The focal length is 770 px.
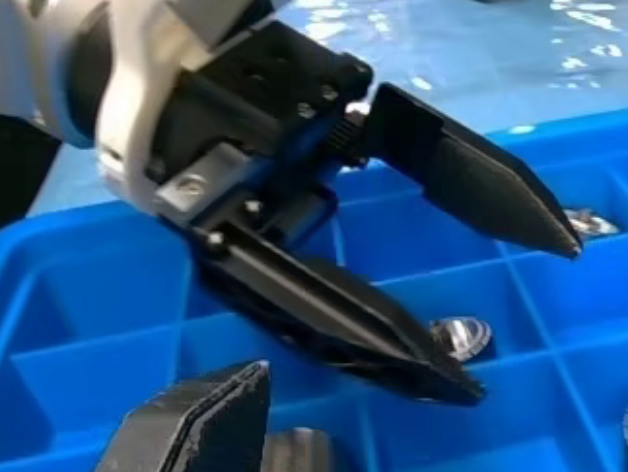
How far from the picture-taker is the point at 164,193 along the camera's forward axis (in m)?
0.19

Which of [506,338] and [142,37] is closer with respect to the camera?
[142,37]

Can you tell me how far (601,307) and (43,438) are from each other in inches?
7.29

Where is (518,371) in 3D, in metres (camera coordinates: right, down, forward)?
(0.056, 0.037, 0.202)

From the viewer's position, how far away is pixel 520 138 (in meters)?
0.28

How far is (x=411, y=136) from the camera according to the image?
8.75 inches

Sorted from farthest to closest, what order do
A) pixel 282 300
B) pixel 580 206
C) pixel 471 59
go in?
pixel 471 59, pixel 580 206, pixel 282 300

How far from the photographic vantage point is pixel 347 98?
0.699ft

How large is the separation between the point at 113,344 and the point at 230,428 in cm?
16.4

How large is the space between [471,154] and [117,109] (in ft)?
0.31

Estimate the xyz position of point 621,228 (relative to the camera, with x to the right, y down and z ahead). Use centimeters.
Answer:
(11.3, -0.3, 27.1)

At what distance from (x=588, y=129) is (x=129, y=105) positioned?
0.16m

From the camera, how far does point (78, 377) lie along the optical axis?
24.5cm

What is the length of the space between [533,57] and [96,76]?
365 mm

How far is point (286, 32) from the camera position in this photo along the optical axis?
213 mm

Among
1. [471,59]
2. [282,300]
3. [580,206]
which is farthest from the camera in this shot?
[471,59]

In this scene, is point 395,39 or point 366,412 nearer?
point 366,412

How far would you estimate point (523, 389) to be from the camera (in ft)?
0.67

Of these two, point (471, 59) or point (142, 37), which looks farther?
point (471, 59)

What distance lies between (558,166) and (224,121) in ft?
0.45

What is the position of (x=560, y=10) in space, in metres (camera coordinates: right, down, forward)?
(0.190, -0.174, 0.585)

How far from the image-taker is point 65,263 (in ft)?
0.92

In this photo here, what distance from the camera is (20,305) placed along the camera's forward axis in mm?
266
